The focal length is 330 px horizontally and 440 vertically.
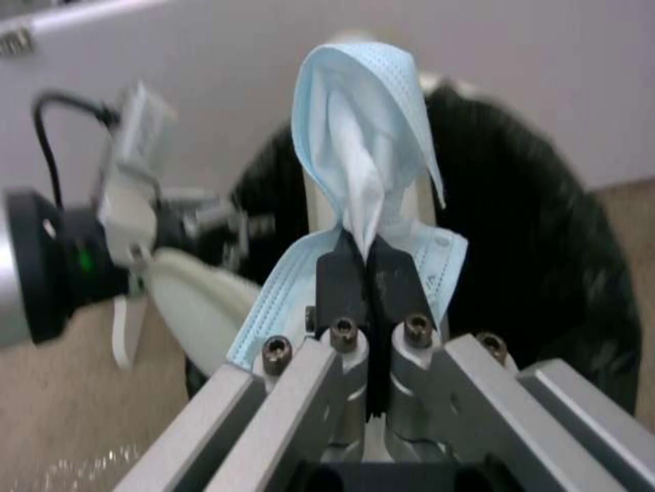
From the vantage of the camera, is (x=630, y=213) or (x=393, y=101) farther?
(x=630, y=213)

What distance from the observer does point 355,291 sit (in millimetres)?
113

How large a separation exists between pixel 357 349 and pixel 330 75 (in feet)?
0.275

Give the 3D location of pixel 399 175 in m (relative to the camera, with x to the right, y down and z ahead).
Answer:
(0.030, -0.022, 0.137)

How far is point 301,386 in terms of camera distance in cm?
7.4

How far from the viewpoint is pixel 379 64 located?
128 mm

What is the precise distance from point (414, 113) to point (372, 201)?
31mm

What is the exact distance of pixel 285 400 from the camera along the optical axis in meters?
0.069

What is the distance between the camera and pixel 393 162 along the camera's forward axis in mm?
135

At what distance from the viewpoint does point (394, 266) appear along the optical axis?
4.73 inches

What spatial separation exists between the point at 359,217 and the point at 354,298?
0.091ft

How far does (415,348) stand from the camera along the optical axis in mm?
95

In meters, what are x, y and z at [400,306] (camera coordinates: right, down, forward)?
(0.024, 0.015, 0.107)

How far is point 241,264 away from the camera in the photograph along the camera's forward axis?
1.093 ft

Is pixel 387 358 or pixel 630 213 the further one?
pixel 630 213

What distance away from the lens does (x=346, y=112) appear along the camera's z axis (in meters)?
0.135

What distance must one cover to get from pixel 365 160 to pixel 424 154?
0.024m

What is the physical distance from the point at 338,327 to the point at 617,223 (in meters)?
0.720

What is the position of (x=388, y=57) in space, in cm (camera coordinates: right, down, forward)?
(2.4, -5.5, 13.0)

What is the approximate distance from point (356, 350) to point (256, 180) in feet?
0.970
